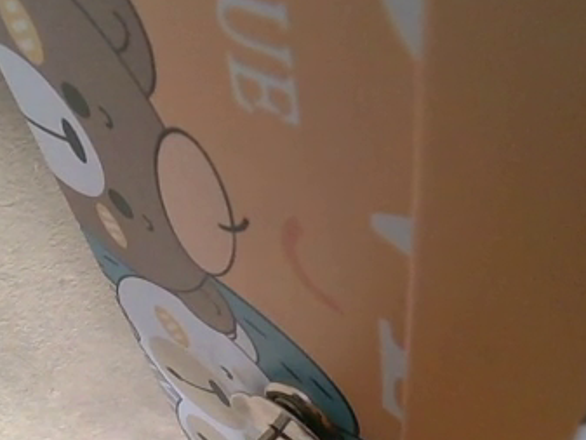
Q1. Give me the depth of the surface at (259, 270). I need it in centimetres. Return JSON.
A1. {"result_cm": 7.0}

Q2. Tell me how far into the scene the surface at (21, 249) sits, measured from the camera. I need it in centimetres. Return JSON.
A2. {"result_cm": 13.1}

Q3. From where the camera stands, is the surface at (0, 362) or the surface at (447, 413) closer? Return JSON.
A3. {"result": "surface at (447, 413)"}

